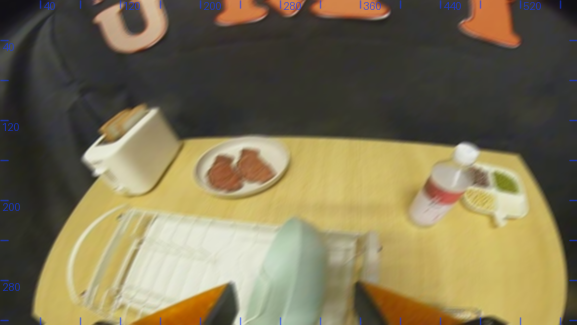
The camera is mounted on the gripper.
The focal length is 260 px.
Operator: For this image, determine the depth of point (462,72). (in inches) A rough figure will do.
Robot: about 17 inches
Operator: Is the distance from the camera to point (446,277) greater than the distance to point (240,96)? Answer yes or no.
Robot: no
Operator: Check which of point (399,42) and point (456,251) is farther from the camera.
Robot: point (399,42)
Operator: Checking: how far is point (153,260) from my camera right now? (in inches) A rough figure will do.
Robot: about 15 inches
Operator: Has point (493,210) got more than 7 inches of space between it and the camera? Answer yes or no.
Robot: yes
